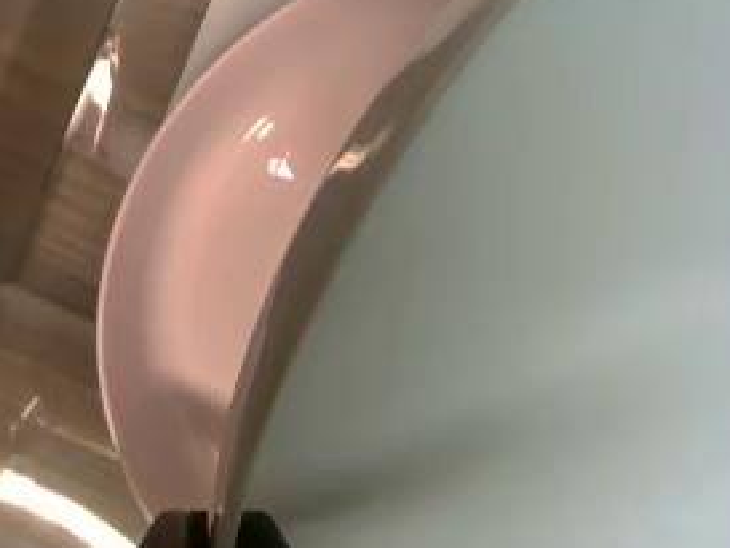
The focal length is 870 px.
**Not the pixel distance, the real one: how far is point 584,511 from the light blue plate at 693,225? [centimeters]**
Around 4.9 centimeters.

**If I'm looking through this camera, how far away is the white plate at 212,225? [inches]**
Around 8.2 inches.

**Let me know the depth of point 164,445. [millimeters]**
Point 164,445 sits about 216 millimeters away.

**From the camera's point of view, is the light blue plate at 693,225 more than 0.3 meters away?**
No

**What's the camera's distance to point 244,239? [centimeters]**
21.1 centimeters from the camera.

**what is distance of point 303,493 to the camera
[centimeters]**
I'd estimate 11.1 centimeters.

